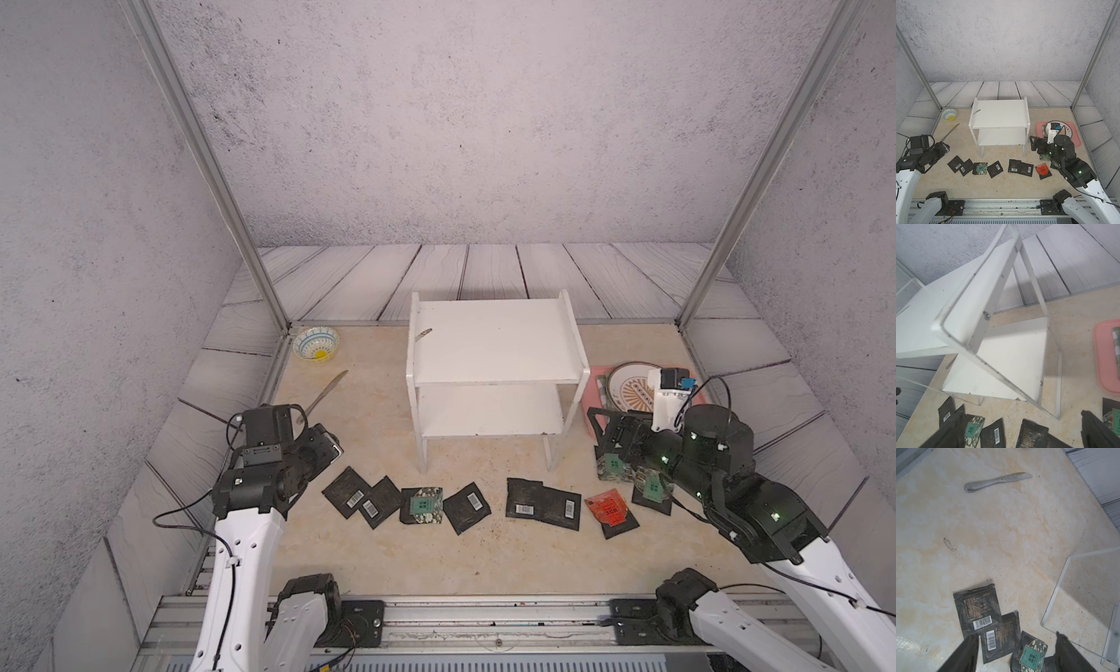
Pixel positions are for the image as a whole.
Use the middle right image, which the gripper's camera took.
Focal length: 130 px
Query: How far should the end effector advance along its axis to be level with the pink tray located at column 1104, row 357?
Result: 24 cm
Query: What side-to-side motion aligns the claw with the pink tray located at column 1104, row 357?
Result: right: 22 cm
